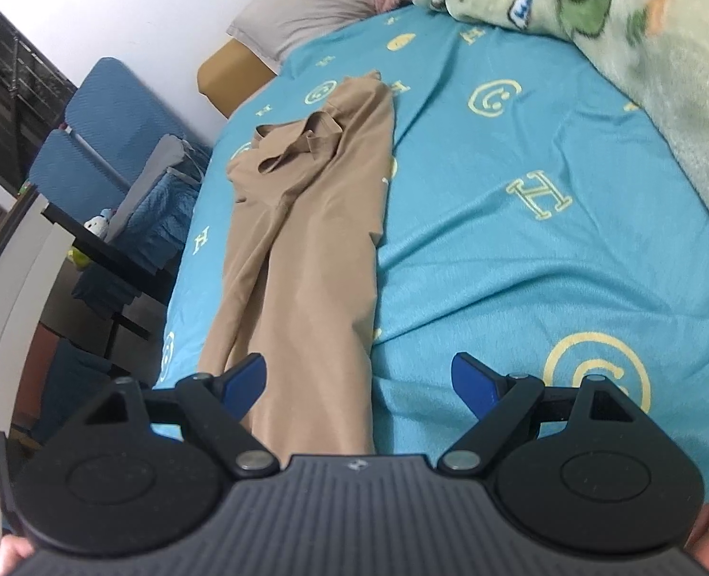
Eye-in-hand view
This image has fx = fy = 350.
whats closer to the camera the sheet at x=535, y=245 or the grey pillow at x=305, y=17 The sheet is closest.
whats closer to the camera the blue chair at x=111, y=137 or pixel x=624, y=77 Pixel x=624, y=77 is closest.
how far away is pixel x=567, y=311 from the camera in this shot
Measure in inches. 8.0 in.
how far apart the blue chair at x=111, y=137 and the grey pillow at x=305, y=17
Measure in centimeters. I'd say 90.5 cm.
